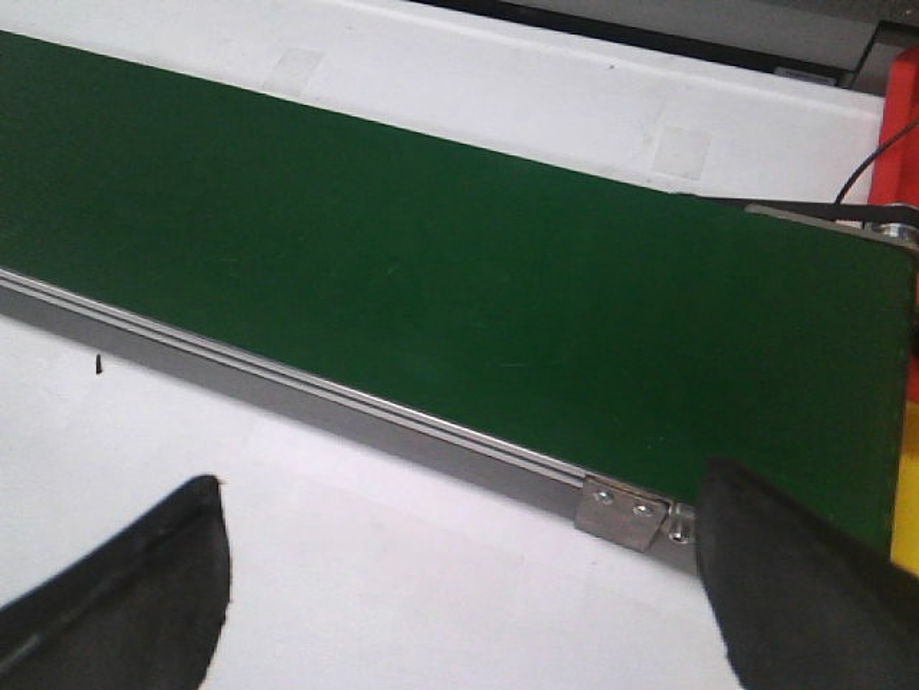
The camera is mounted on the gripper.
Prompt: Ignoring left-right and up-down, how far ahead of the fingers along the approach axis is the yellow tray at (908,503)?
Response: I'd say 18.6 cm.

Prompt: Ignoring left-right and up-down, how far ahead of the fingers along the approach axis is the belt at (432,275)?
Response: I'd say 21.9 cm.

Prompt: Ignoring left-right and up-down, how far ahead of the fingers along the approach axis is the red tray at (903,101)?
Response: I'd say 34.0 cm.

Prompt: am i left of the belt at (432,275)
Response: no

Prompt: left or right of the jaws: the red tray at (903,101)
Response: Easy: right.

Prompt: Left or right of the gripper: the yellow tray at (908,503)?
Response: Right, judging by the image.

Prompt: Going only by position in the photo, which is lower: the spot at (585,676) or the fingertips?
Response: The spot at (585,676) is lower in the photo.

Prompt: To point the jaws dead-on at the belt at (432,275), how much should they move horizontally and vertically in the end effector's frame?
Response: To center the belt at (432,275) on the tool axis, the gripper moves 1.5 cm left and 2.1 cm down.

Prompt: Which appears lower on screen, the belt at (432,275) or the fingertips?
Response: In the photo, the fingertips appear lower than the belt at (432,275).

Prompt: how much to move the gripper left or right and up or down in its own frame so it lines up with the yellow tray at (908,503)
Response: The gripper should go 20.6 cm right and 12.2 cm down.

